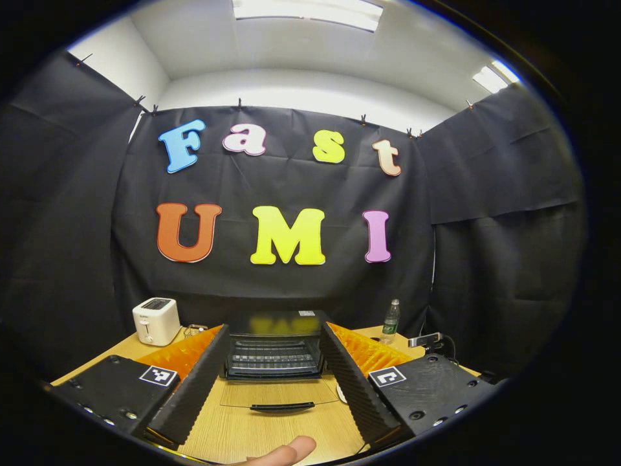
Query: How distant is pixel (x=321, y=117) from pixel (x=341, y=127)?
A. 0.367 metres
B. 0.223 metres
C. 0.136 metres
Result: C
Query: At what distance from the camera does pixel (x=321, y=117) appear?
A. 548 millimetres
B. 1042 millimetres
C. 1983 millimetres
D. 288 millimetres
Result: B
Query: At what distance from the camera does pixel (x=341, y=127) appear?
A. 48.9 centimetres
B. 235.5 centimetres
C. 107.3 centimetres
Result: C
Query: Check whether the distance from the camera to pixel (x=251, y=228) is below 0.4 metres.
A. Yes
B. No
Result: B
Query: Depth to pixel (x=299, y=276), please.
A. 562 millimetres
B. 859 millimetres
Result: B
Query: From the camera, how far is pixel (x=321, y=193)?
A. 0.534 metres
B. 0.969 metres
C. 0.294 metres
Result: B
